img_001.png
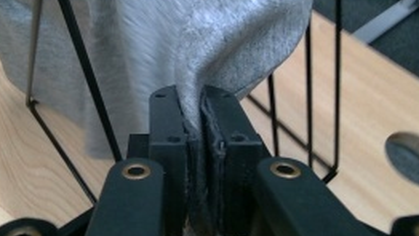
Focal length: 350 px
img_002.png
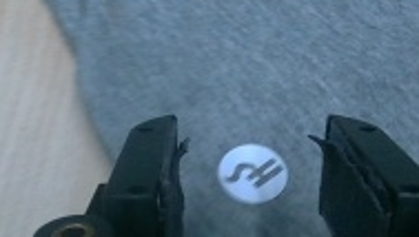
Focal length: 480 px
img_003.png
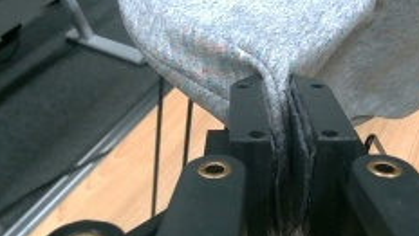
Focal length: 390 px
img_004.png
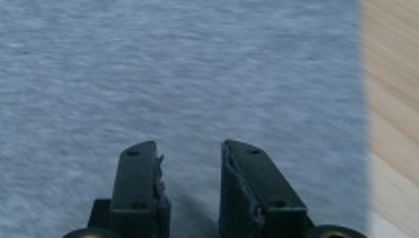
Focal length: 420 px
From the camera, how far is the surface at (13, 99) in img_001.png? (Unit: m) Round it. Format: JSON {"estimate_m": 0.27}
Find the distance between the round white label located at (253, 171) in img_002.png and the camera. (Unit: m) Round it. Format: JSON {"estimate_m": 0.13}
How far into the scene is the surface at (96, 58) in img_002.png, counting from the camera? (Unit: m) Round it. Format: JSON {"estimate_m": 0.14}
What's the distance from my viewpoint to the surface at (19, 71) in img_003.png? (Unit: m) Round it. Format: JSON {"estimate_m": 1.85}
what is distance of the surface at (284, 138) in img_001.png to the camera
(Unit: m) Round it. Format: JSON {"estimate_m": 0.30}
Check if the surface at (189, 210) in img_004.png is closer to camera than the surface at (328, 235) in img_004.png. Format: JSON {"estimate": false}
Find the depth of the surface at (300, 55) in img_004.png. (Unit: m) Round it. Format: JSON {"estimate_m": 0.16}
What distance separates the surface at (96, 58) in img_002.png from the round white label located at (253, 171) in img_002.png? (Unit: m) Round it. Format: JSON {"estimate_m": 0.06}
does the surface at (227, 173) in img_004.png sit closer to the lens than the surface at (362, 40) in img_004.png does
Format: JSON {"estimate": true}
